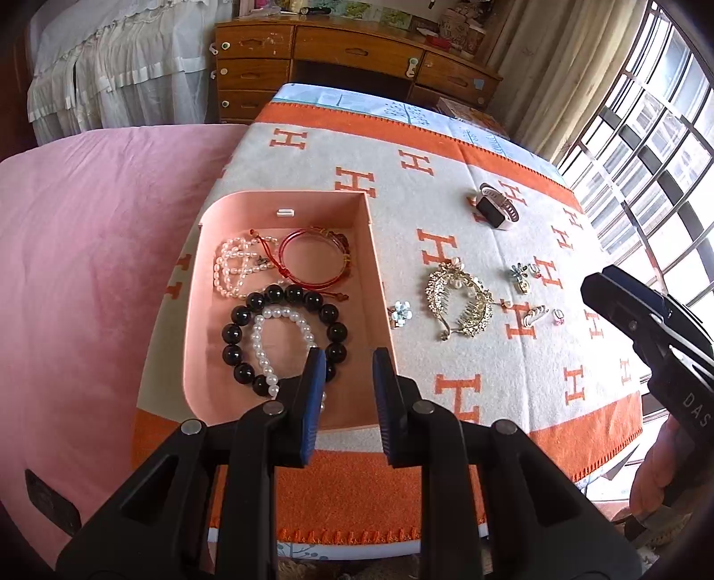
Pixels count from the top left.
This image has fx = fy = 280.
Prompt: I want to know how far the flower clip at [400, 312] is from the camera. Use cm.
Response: Approx. 21.4cm

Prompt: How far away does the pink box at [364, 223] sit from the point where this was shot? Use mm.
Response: Approx. 216mm

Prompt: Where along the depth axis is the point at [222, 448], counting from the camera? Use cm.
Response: Approx. 6.2cm

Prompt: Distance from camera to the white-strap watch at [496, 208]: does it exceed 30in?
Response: No

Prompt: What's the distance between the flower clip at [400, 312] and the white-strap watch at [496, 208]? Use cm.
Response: Approx. 19.9cm

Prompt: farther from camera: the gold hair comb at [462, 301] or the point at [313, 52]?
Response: The point at [313, 52]

